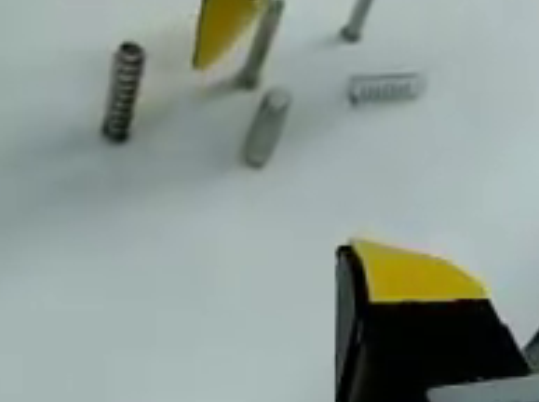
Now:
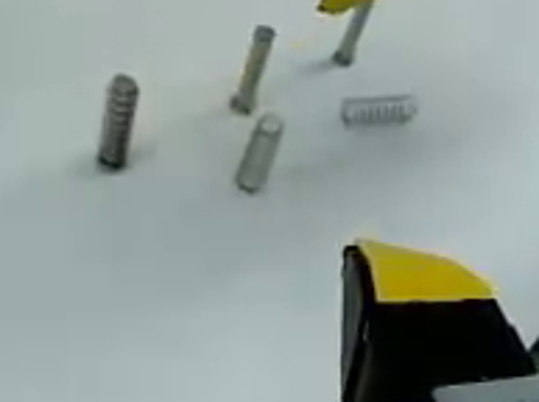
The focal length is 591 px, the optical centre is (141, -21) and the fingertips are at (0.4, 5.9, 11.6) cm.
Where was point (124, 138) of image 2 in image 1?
[129, 109]
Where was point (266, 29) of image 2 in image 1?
[276, 0]
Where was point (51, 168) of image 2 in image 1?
[55, 141]
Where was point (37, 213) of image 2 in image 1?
[40, 188]
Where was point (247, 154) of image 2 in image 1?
[252, 130]
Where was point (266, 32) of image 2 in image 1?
[276, 3]
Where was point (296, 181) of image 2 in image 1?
[301, 159]
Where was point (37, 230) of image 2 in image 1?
[40, 204]
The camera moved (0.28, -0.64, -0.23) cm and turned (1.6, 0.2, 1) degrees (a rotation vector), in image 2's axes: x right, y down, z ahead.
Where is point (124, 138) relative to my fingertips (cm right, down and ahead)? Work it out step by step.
Match in image 1: (129, 109)
Lens distortion: too large to triangulate
Depth ≈ 28.7 cm
Right of the camera ≈ -0.8 cm
Down from the camera ≈ 7.9 cm
From the fingertips = (right, down, depth) - fingertips = (-0.8, 7.9, 28.7) - (0.4, 5.9, 11.6) = (-1.2, 2.0, 17.1) cm
Would closing now pinch that exact spot? no
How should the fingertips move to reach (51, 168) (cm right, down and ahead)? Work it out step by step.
Match in image 1: (55, 141)
Lens distortion: small
Without the rotation = (55, 141) rotated by (-1.6, -0.2, -1) degrees = (55, 160)
Disparity in y = 160 - 168 = -8 px, too small to triangulate
Depth ≈ 29.4 cm
Right of the camera ≈ -4.6 cm
Down from the camera ≈ 9.8 cm
From the fingertips = (right, down, depth) - fingertips = (-4.6, 9.8, 29.4) - (0.4, 5.9, 11.6) = (-5.0, 3.9, 17.8) cm
Would closing now pinch that exact spot? no
